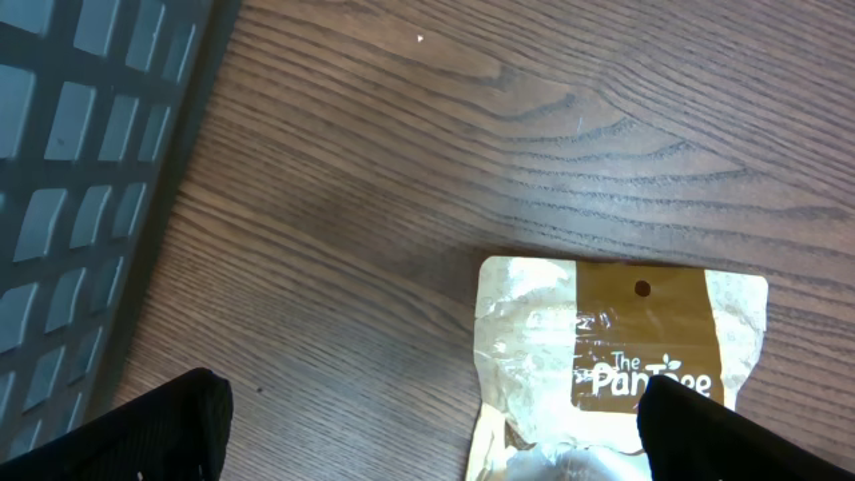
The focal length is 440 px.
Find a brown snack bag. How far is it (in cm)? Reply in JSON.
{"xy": [589, 326], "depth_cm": 18.8}
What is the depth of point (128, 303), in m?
0.238
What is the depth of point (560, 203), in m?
0.227
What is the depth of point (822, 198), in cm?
21.5
